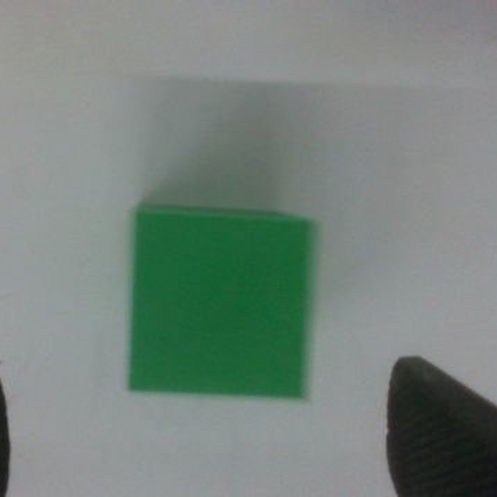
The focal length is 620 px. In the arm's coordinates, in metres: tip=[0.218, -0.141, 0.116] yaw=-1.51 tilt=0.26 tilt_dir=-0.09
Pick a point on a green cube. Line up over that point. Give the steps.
Green cube: pixel (220, 300)
Going straight down, the gripper lands at: (191, 339)
Gap right in the picture ≈ 0.009 m
Gap up in the picture ≈ 0.009 m
Picture right, in the arm's axes = (cos(yaw), sin(yaw)) = (cos(-1.51), sin(-1.51)) = (0.061, -0.998)
Picture up, in the arm's axes = (-sin(yaw), cos(yaw)) = (0.998, 0.061)
Move = gap right · picture right + gap up · picture up = 0.009 · (0.061, -0.998) + 0.009 · (0.998, 0.061) = (0.010, -0.008) m
Goal = tip + move = (0.218, -0.141) + (0.010, -0.008) = (0.228, -0.149) m
Length of the move = √(0.010² + (-0.008)²) = 0.013 m
Lined up to begin with (within 0.02 m)? 0.013 < 0.02, so yes
